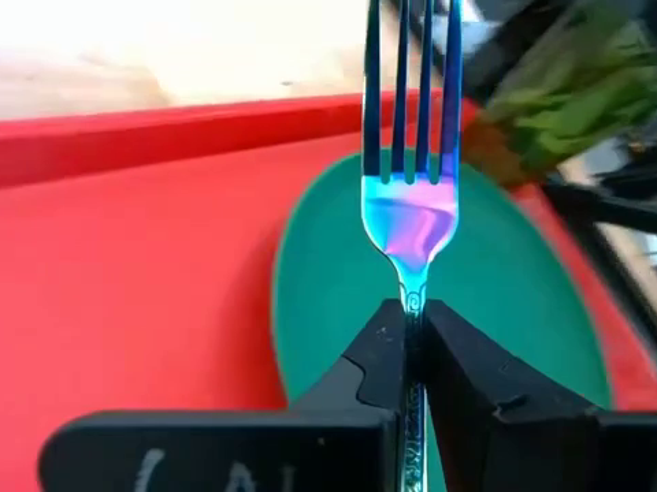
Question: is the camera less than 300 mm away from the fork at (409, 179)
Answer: Yes.

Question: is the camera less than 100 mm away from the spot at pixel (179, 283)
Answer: No.

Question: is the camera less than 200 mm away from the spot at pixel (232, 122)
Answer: No.

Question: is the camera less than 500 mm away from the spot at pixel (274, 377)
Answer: Yes.

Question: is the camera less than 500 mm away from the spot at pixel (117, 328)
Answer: Yes.

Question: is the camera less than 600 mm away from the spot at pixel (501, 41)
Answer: Yes.

